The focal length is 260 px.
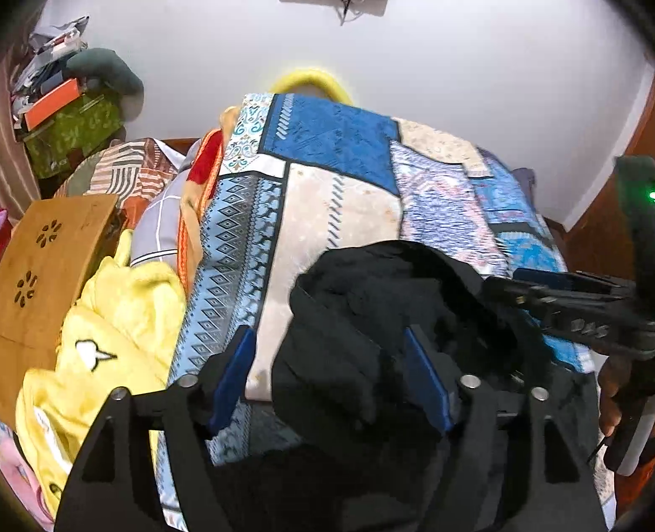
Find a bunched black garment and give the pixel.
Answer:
[392, 304]

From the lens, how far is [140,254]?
0.24 metres

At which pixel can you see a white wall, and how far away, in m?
[371, 56], 0.786 m

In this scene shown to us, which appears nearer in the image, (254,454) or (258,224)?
(254,454)

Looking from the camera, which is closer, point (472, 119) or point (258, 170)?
point (258, 170)

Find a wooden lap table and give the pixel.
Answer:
[47, 262]

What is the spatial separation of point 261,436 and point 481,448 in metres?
0.22

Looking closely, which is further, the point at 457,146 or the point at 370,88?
the point at 370,88

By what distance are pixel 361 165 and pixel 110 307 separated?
36.1 cm

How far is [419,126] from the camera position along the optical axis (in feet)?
1.53

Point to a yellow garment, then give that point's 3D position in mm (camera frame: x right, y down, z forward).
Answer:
[119,329], at (-225, 69, 205)

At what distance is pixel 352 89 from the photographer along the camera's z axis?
0.92 meters

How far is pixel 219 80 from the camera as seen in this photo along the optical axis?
851 mm

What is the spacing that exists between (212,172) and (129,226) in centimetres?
33.1

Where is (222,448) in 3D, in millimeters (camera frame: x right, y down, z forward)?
(-101, 176, 187)

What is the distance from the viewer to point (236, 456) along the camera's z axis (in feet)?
0.60

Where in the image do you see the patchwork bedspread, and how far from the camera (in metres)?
(329, 194), 0.295 metres

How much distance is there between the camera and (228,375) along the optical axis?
7.8cm

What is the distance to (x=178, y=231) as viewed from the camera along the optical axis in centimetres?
25.7

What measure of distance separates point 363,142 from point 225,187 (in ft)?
0.70

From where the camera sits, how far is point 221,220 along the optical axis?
24.8 centimetres

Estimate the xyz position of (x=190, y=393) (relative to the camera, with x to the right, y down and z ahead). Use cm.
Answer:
(-4.2, 3.9, 6.4)
